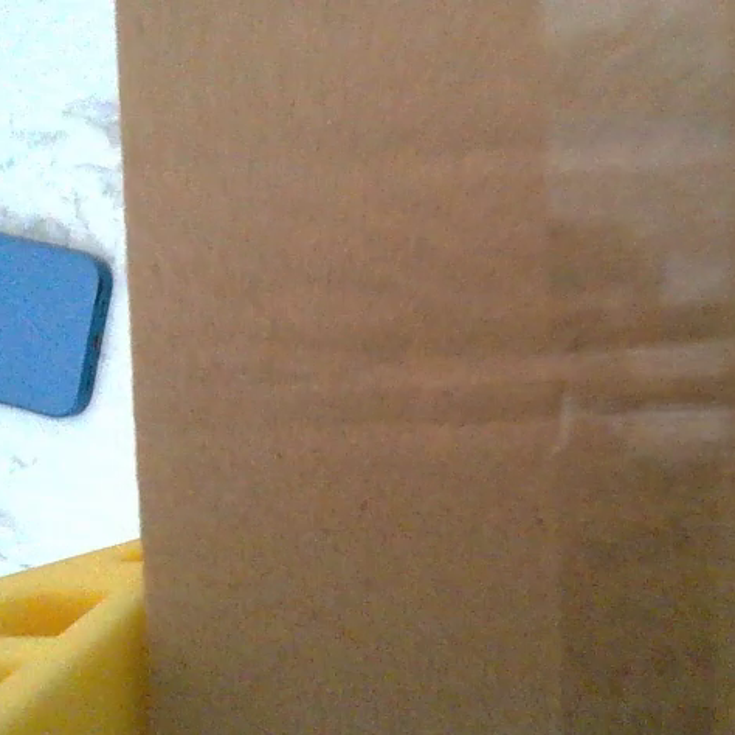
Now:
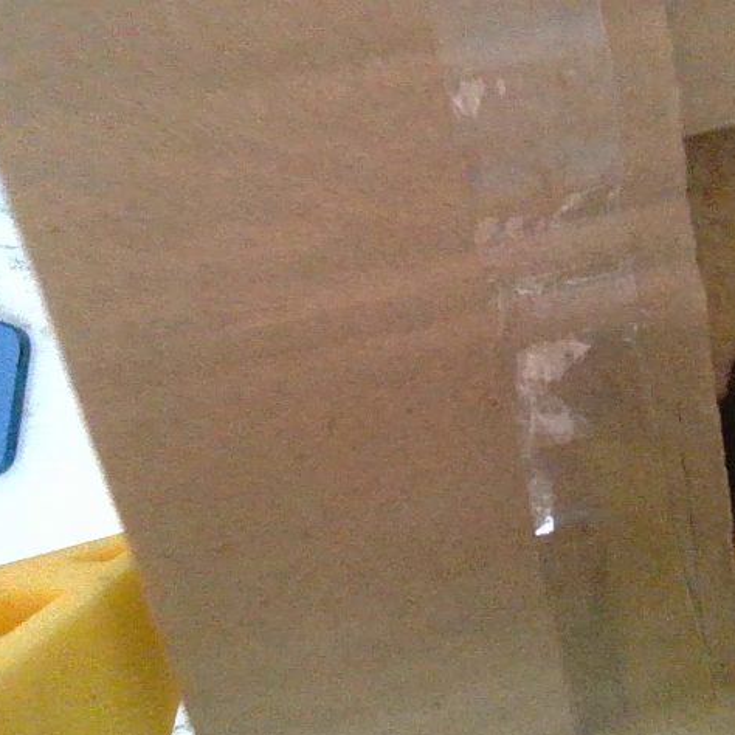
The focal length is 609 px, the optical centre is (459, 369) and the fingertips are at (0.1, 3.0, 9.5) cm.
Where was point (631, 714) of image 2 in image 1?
out of view
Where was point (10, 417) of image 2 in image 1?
[84, 357]
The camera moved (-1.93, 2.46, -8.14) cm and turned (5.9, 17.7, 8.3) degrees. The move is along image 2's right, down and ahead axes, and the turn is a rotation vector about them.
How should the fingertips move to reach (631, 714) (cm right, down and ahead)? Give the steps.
Match in image 1: out of view, so can't triangulate
Depth by eye ≈ 7.7 cm
Right of the camera = (x − centre x) × depth / focal length = (631 − 459) × 7.7 / 609 = 2.2 cm
Down from the camera = (y − centre y) × depth / focal length = (714 − 369) × 7.7 / 609 = 4.4 cm
Offset = (right, down, depth) − fingertips = (2.2, 4.4, 7.7) − (0.1, 3.0, 9.5) = (2.1, 1.4, -1.8) cm
Would closing now pinch that exact spot? maybe
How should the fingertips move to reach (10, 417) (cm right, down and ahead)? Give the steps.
Match in image 1: (84, 357)
Lens distortion: small
With the camera's turn undone = (84, 357) rotated by (-5.9, -17.7, -8.3) degrees = (-246, 515)
Disparity in x = -246 − 10 = -256 px
Pixels from centre = -246 − 459 = -705 px
Depth = (focal length × move right − pixels from centre × move ahead) / disparity = (609 × (-1.93) − (-705) × (-8.14)) / (-256) = (-1175.37 − 5738.7) / (-256) = -6914.07 / (-256) = 27.0 cm
Right of the camera ≈ -20.2 cm
Down from the camera ≈ 2.2 cm
Offset = (right, down, depth) − fingertips = (-20.2, 2.2, 27.0) − (0.1, 3.0, 9.5) = (-20.3, -0.8, 17.5) cm
Would closing now pinch that exact spot? no
